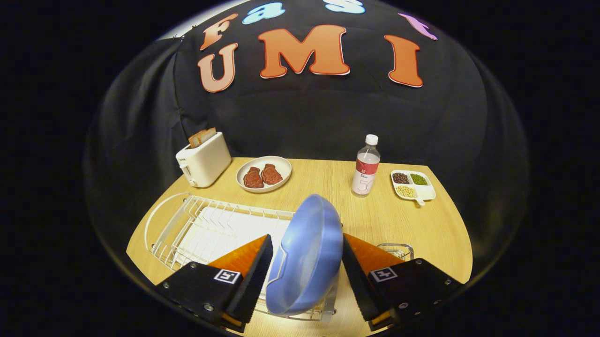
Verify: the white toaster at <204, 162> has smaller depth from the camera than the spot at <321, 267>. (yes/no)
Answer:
no
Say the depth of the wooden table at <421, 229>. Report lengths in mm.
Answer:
279 millimeters
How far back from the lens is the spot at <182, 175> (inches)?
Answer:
22.6 inches
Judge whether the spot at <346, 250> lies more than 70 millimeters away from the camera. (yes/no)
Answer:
yes
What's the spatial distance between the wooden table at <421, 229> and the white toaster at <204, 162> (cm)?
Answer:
68.3 centimeters
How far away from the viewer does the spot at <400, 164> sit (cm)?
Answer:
51.4 centimeters
